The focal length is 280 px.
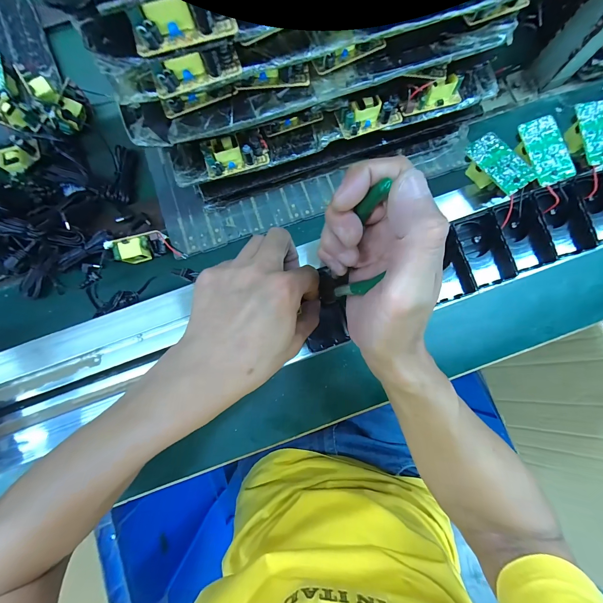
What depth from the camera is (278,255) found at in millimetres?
224

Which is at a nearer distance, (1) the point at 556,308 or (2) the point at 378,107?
(2) the point at 378,107

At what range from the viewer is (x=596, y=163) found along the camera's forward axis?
27.0 cm

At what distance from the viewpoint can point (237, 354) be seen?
183 millimetres

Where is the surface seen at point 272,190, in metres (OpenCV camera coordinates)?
(-0.036, -0.140, 0.352)

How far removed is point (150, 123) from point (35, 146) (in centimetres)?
25.9

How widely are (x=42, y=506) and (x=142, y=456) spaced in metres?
0.079

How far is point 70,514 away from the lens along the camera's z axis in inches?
7.73

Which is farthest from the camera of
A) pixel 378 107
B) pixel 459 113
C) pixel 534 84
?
pixel 534 84

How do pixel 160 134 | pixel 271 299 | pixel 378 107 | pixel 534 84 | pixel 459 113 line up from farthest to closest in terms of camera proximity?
pixel 534 84 → pixel 459 113 → pixel 378 107 → pixel 160 134 → pixel 271 299

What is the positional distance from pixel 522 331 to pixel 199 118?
42.7 cm

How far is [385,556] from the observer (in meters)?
0.315

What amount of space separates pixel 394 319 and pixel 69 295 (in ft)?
1.311

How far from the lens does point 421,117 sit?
0.294 meters

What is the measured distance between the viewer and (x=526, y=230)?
0.935 feet

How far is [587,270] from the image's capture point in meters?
0.344

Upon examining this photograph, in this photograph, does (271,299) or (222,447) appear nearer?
(271,299)

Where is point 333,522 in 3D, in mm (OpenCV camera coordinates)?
(39, 271, 341)

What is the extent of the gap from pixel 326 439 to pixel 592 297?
395 mm

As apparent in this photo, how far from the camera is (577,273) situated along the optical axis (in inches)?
13.65

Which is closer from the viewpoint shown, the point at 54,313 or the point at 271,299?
the point at 271,299

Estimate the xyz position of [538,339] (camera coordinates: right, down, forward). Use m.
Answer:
(0.292, 0.047, 0.343)

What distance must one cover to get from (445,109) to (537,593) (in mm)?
421
